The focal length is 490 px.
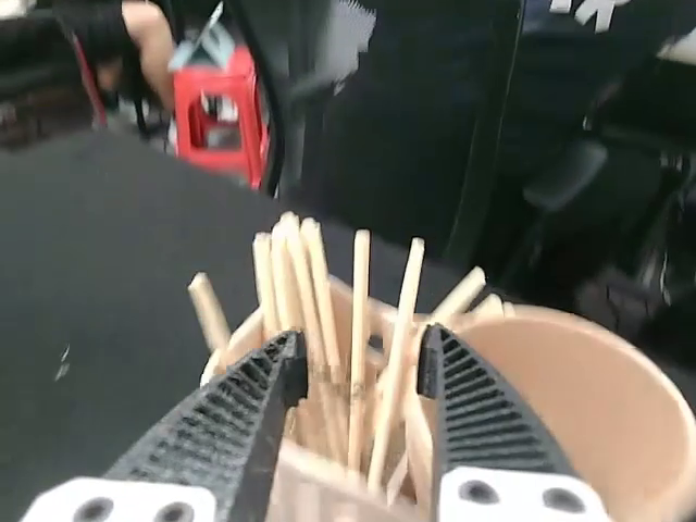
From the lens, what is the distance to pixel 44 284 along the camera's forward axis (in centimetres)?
36.9

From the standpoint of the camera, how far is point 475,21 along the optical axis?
537mm

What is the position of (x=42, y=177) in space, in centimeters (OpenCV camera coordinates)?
(-32.0, -8.4, 49.6)

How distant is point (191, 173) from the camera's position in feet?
1.666

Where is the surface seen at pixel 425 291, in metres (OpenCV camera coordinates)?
(0.055, 0.026, 0.410)

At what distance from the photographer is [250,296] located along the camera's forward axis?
375 mm

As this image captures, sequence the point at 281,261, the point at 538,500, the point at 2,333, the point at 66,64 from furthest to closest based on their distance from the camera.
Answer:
the point at 66,64 → the point at 2,333 → the point at 281,261 → the point at 538,500

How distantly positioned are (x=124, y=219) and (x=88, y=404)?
20.4cm

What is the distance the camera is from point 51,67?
4.897 feet

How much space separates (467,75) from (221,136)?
137.5 cm

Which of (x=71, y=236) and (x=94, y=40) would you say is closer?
(x=71, y=236)

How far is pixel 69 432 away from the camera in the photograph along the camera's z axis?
290 mm

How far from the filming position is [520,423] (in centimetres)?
9.3

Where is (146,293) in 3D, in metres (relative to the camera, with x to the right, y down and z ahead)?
(-0.160, 0.024, 0.367)

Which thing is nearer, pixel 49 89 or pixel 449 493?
pixel 449 493

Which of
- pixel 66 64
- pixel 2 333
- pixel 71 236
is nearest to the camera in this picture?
pixel 2 333

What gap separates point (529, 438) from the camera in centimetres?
8.9

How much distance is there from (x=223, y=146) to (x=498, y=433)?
1769 millimetres

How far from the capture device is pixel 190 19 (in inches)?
76.92

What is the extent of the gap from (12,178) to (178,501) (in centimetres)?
54.2

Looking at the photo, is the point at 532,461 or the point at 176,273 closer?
the point at 532,461

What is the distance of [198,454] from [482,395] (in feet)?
0.181

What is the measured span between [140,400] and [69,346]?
71 mm
